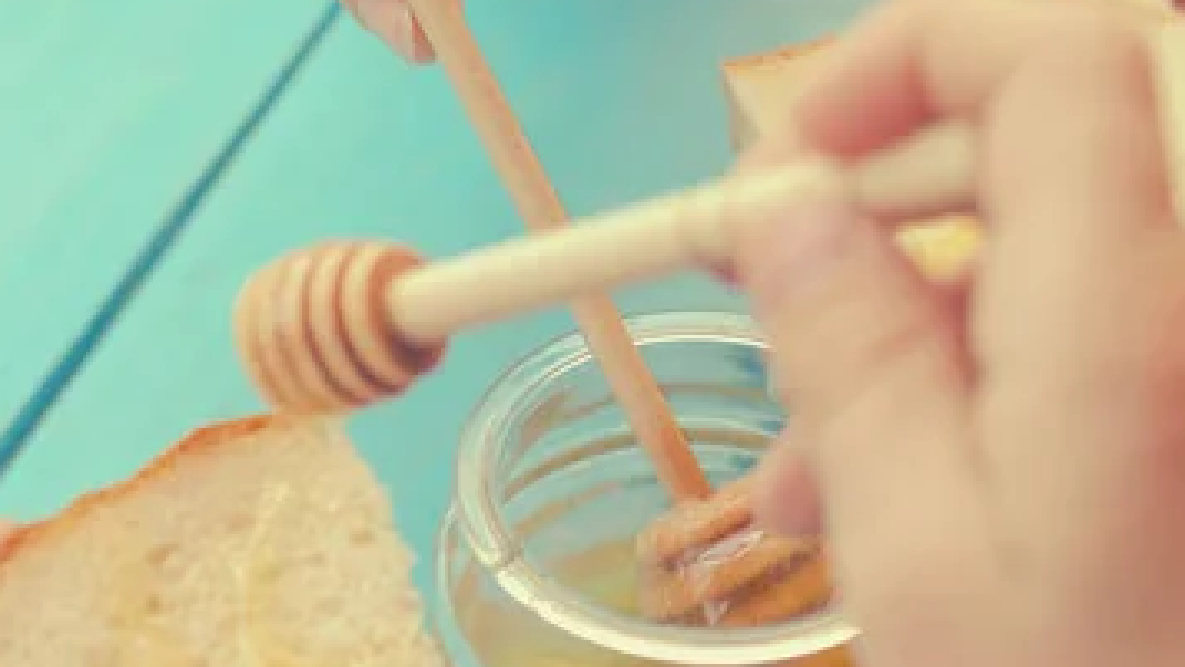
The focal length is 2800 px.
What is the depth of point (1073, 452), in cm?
34.1
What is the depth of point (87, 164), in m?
0.63
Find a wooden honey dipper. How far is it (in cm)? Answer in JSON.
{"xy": [426, 303], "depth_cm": 40.8}
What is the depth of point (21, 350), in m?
0.59
